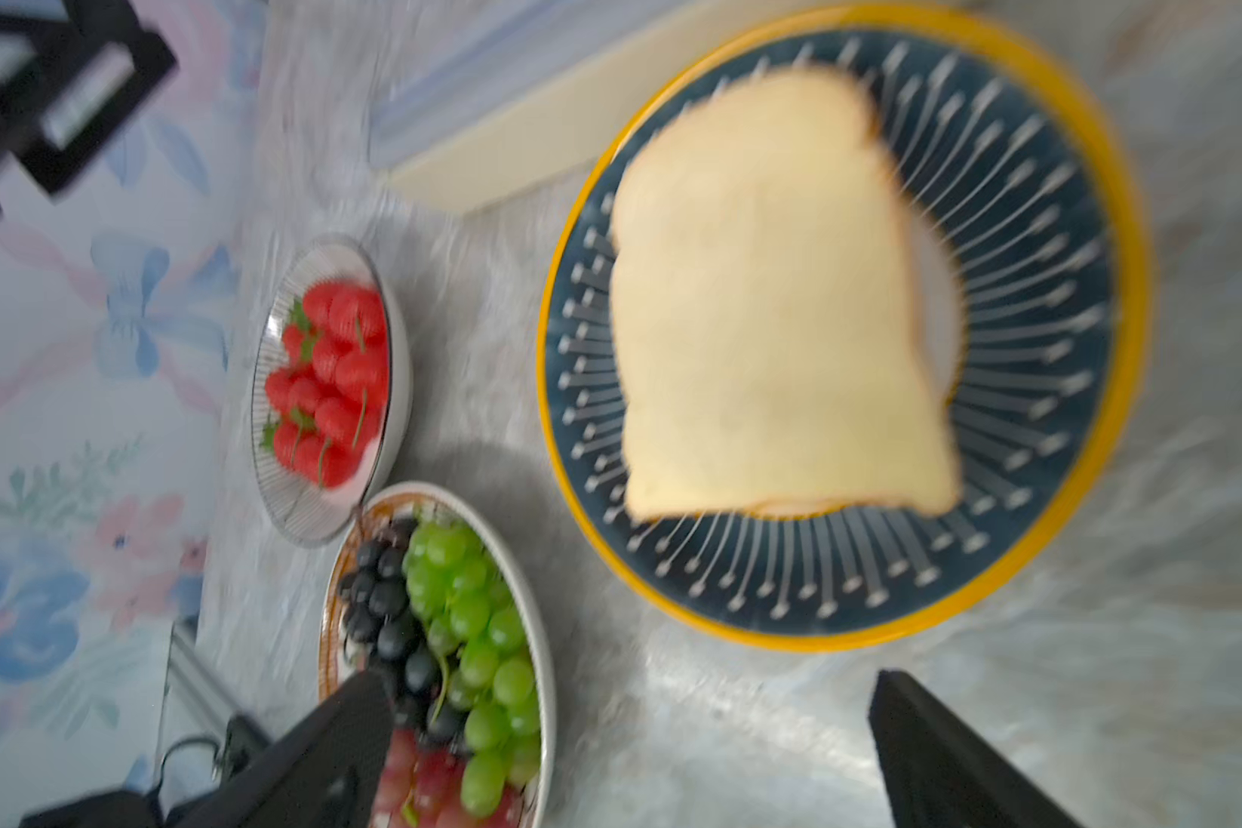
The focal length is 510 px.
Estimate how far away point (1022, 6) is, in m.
0.182
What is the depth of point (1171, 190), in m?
0.157
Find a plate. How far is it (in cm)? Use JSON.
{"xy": [995, 133], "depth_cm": 15.5}
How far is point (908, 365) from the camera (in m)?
0.160
